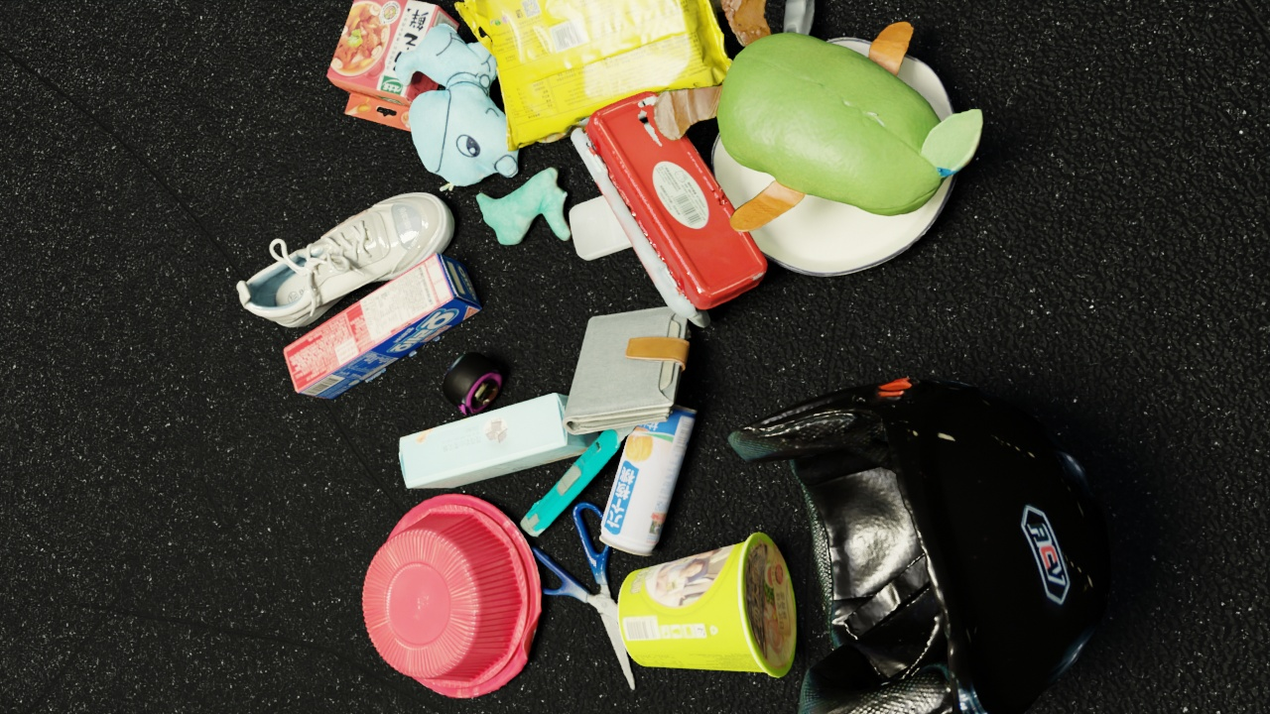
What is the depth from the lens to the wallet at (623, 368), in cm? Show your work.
Edges: (625, 311), (625, 427)
Physical span parallel to the image plane ≈ 10.2 cm
Span in pixels = 427 - 311 = 116 px
Focal length ≈ 910 px
Distance = focal length * physical span / span in pixels = 910 * 10.2 / 116 = 80.0 cm
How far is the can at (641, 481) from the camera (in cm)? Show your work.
Edges: (675, 407), (630, 554)
Physical span parallel to the image plane ≈ 13.6 cm
Span in pixels = sqrt((675 - 630)^2 + (554 - 407)^2) = 154 px
Distance = focal length * physical span / span in pixels = 910 * 13.6 / 154 = 80.4 cm
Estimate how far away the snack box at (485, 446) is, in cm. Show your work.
Edges: (405, 484), (595, 435)
Physical span parallel to the image plane ≈ 18.4 cm
Span in pixels = sqrt((595 - 405)^2 + (484 - 435)^2) = 196 px
Distance = focal length * physical span / span in pixels = 910 * 18.4 / 196 = 85.4 cm
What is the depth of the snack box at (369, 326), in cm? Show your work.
Edges: (293, 385), (468, 274)
Physical span parallel to the image plane ≈ 21.1 cm
Span in pixels = sqrt((468 - 293)^2 + (385 - 274)^2) = 207 px
Distance = focal length * physical span / span in pixels = 910 * 21.1 / 207 = 92.8 cm
